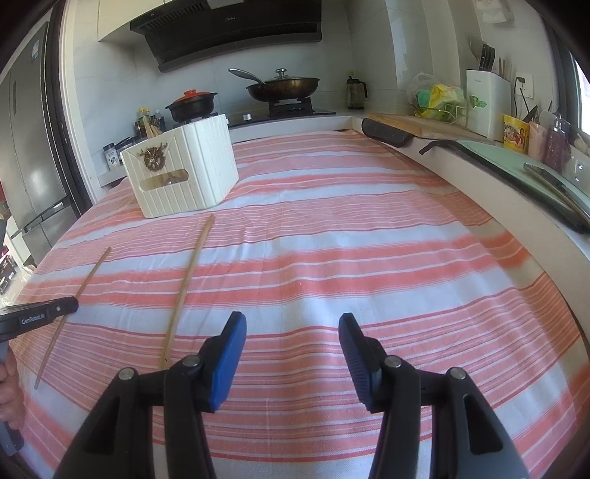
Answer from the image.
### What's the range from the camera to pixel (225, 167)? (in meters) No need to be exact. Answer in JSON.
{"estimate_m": 0.33}

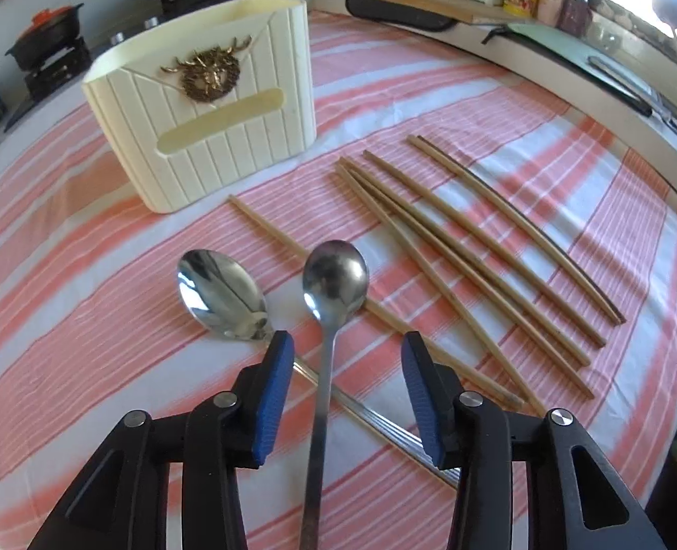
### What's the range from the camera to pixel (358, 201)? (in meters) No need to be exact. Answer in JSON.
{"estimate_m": 0.22}

